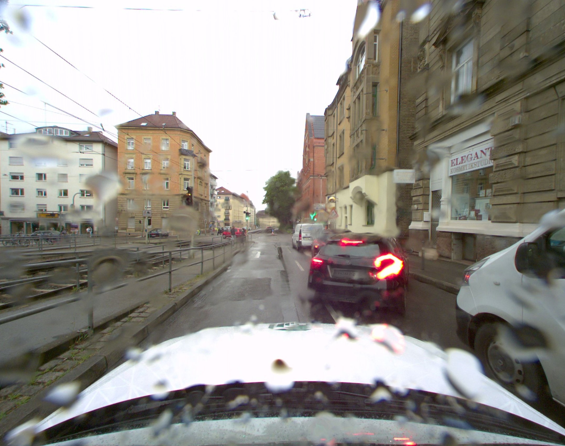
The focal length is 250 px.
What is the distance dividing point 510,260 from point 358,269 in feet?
8.38

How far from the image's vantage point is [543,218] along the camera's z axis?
73.5 inches

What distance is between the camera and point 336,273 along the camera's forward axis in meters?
4.58

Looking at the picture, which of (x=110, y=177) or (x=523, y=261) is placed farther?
(x=110, y=177)

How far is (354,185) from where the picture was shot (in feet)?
60.0

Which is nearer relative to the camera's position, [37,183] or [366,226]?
[366,226]

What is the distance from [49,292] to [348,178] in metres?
21.3

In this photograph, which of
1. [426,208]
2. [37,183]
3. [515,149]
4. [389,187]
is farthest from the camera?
[37,183]

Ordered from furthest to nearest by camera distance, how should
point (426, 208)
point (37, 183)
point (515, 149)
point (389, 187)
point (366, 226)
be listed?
point (37, 183)
point (366, 226)
point (389, 187)
point (426, 208)
point (515, 149)

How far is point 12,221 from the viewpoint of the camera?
1824 inches

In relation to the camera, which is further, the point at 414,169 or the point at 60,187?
the point at 60,187

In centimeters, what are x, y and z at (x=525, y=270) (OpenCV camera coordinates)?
(187, 36, 192)

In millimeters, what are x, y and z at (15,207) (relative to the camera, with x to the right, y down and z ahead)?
(-48026, -2653, 46410)

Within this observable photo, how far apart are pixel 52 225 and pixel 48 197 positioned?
16.8 ft

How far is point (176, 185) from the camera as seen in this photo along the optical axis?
46890mm

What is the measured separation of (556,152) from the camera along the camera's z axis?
5881mm

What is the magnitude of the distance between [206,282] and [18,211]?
6036 cm

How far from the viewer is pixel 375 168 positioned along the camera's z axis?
651 inches

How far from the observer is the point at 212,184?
77.1m

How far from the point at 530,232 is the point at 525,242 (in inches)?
5.6

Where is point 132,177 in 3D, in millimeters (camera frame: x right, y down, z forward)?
(-27281, -8100, 46801)

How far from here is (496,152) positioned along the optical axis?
7339 mm

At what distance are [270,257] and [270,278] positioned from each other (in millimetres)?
5371
